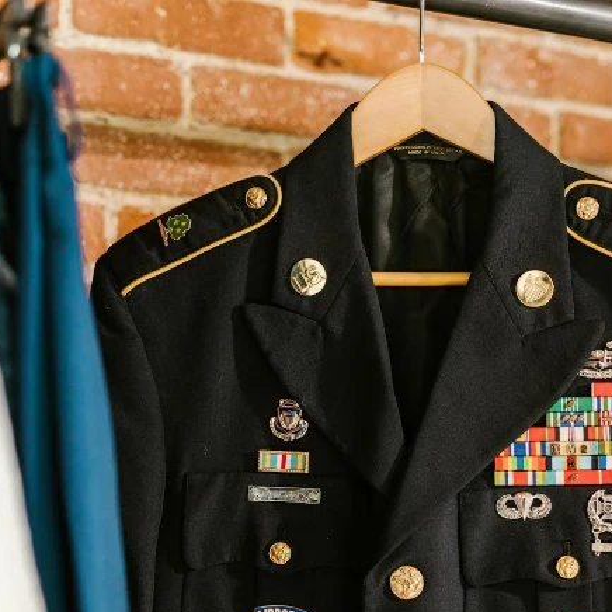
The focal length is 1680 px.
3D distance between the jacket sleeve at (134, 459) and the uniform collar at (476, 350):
243 mm
